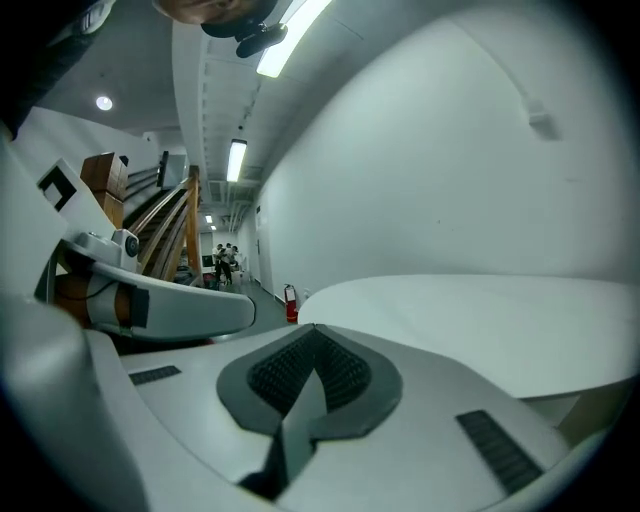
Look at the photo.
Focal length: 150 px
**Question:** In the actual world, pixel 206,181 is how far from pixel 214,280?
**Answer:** 2.29 m

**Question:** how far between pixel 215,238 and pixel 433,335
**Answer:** 6.19 m

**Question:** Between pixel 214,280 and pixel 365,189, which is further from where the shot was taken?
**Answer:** pixel 214,280

